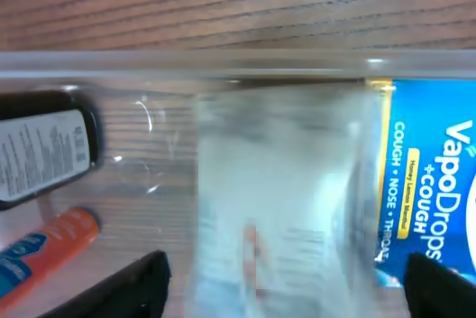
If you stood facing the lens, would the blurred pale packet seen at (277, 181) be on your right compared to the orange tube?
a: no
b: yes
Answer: a
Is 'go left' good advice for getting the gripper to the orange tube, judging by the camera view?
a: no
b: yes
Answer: b
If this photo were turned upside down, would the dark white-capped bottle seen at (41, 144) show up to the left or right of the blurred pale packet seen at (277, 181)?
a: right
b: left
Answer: a
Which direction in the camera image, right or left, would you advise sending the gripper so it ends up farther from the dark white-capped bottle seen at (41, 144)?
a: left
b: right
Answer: b
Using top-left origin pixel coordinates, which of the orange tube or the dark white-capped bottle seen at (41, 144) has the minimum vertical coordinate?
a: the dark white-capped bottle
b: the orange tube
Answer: a
